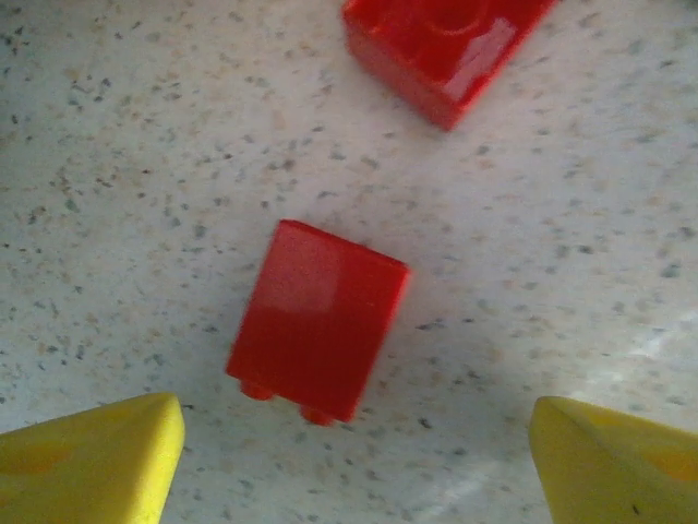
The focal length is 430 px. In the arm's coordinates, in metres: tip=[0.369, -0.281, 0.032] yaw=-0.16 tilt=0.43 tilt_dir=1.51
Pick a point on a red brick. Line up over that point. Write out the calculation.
Red brick: at (316, 333)
Going straight down, the gripper lands at: (355, 412)
Error right in the image ≈ -0.009 m
Error up in the image ≈ 0.018 m
Image right, in the arm's axes = (cos(yaw), sin(yaw)) = (cos(-0.16), sin(-0.16)) = (0.987, -0.159)
Image up, in the arm's axes = (-sin(yaw), cos(yaw)) = (0.159, 0.987)
Move = error right × image right + error up × image up = -0.009 × (0.987, -0.159) + 0.018 × (0.159, 0.987) = (-0.006, 0.019) m
Target = tip + move = (0.369, -0.281) + (-0.006, 0.019) = (0.363, -0.262) m
Length of the move = √((-0.006)² + 0.019²) = 0.01992 m
Lined up already (within 0.02 m)? 0.01992 < 0.02, so yes
